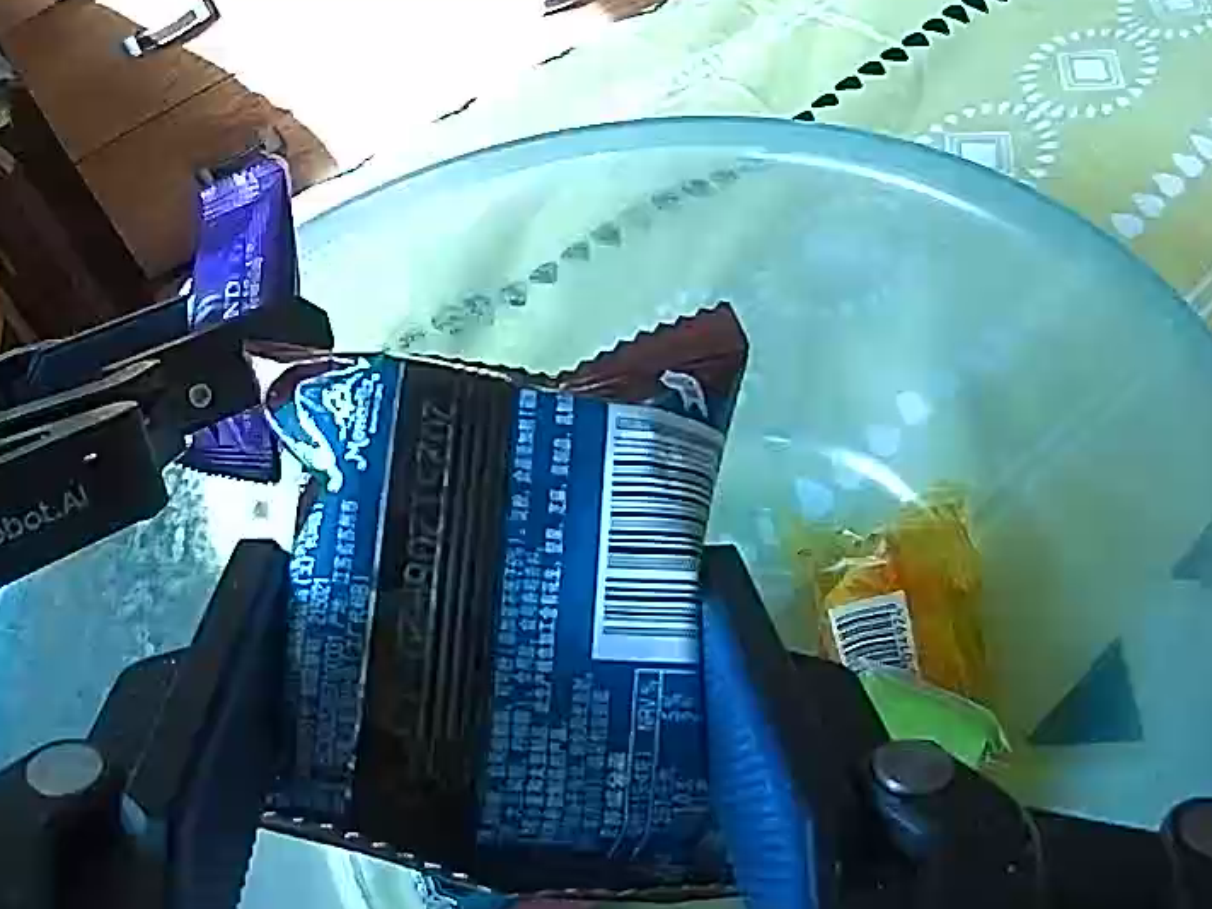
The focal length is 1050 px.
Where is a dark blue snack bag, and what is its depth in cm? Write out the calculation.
Pixel: (495, 551)
Opposite edges: (292, 604), (697, 600)
Span in the image = sqrt((697 - 292)^2 + (604 - 600)^2) = 405 px
True span ≈ 4.2 cm
Distance = focal length * true span / span in the image = 1050 * 4.2 / 405 = 10.9 cm
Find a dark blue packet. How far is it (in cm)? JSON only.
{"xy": [249, 266], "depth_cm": 22.5}
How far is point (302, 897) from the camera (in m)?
0.310
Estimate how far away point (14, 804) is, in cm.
6.8
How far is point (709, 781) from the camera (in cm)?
9.7
